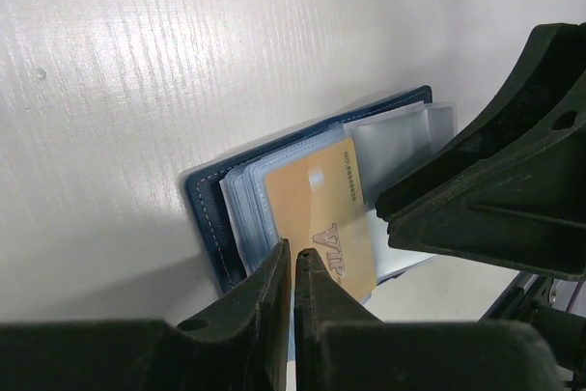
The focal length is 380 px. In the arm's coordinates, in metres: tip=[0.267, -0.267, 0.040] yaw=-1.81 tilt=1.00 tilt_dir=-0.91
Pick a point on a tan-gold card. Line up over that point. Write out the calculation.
Tan-gold card: at (314, 192)
Going straight down, the gripper lands at: (292, 256)
Error right in the image ≈ 0.019 m
Error up in the image ≈ 0.023 m
Image right, in the arm's axes = (cos(yaw), sin(yaw)) = (cos(-1.81), sin(-1.81)) = (-0.237, -0.972)
Image up, in the arm's axes = (-sin(yaw), cos(yaw)) = (0.972, -0.237)
Move = error right × image right + error up × image up = 0.019 × (-0.237, -0.972) + 0.023 × (0.972, -0.237) = (0.018, -0.024) m
Target = tip + move = (0.267, -0.267) + (0.018, -0.024) = (0.285, -0.291) m
Distance to move = √(0.018² + (-0.024)²) = 0.030 m
Already lined up (within 0.02 m)? 0.030 ≥ 0.02, so no
